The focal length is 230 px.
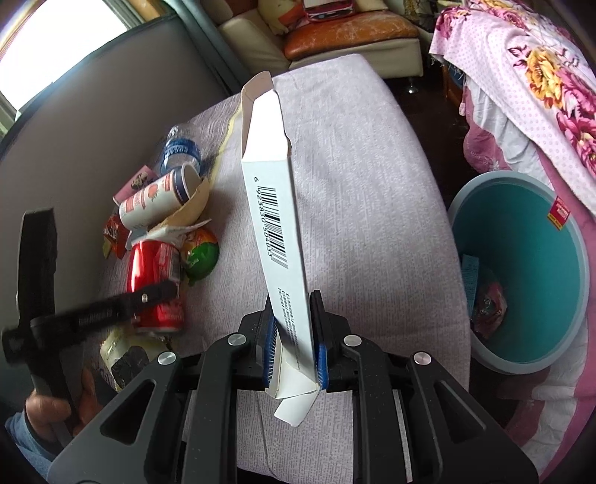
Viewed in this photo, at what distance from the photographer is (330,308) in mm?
158

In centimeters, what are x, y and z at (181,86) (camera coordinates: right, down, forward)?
(-47.5, -65.0, 72.4)

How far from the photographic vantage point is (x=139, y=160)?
0.576 meters

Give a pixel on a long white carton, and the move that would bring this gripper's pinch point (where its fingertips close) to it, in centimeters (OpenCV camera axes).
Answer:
(273, 223), offset (-0.8, -4.2, -5.6)

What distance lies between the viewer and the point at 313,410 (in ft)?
0.423

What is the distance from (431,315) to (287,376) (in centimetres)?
10.0

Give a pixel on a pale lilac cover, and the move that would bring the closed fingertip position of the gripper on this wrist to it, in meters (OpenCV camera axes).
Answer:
(372, 185), offset (0.069, -0.085, 0.063)

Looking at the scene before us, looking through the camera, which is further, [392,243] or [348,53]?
[348,53]

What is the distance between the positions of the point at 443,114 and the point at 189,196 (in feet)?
3.783

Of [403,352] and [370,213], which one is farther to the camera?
[370,213]

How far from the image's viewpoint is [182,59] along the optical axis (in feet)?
2.289

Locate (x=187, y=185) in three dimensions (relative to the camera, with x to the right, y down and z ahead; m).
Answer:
(-0.115, -0.060, 0.225)

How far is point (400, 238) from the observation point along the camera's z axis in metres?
0.160

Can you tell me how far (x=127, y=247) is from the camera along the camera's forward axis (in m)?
0.267

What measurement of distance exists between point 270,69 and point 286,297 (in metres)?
1.136

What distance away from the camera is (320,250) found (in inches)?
7.16

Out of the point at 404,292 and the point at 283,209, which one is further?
the point at 404,292

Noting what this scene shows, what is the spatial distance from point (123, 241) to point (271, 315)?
0.379 m

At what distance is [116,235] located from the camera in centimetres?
32.4

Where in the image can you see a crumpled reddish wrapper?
(488,305)
